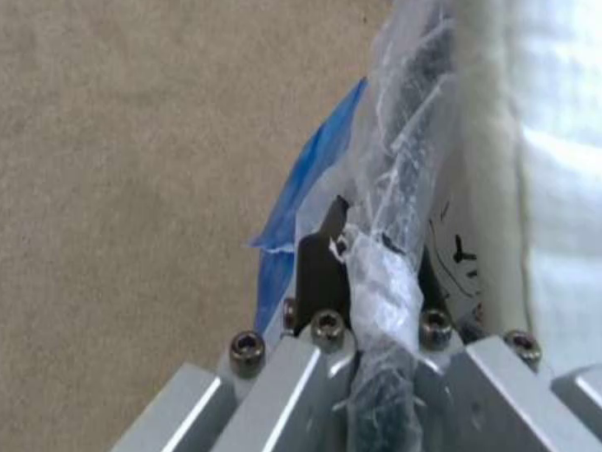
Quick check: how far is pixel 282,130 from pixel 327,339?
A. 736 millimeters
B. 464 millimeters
B.

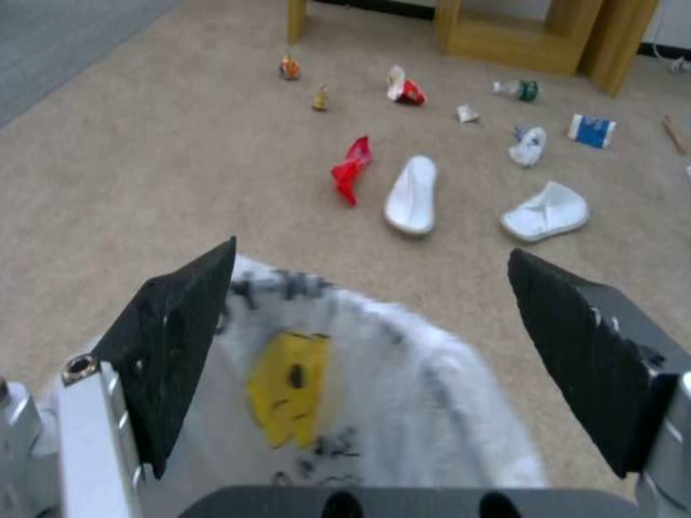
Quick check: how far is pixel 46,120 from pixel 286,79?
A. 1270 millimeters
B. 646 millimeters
B.

